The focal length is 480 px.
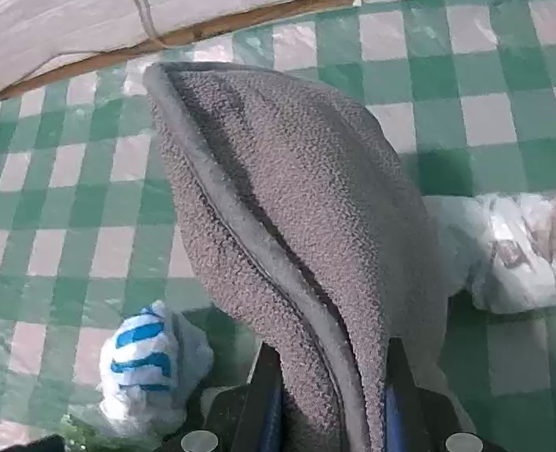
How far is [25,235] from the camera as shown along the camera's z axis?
33.1 cm

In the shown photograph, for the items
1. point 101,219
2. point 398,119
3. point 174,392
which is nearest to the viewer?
point 174,392

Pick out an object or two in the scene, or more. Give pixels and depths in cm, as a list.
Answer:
- crumpled white plastic bag (541, 249): 18.2 cm
- grey fleece towel (291, 257): 11.5 cm

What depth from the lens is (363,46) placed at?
30.3 cm

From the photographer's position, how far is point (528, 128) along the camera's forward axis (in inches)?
9.85

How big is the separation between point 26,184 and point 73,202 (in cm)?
5.8

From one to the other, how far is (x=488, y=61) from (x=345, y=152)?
0.667 ft

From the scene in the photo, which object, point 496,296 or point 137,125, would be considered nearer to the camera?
point 496,296

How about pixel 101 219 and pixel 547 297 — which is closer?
pixel 547 297

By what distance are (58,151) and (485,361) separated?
334 mm

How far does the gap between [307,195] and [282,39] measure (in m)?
0.23

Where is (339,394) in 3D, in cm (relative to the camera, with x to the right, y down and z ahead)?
(1.3, 3.6, 9.9)

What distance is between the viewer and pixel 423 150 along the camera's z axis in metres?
0.27

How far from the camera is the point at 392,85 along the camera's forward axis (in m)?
0.29

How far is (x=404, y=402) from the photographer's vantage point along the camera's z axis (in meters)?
0.09

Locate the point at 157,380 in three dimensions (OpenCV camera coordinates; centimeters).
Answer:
(-5.9, 7.3, 21.9)

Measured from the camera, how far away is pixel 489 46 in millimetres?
277

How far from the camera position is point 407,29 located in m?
0.29
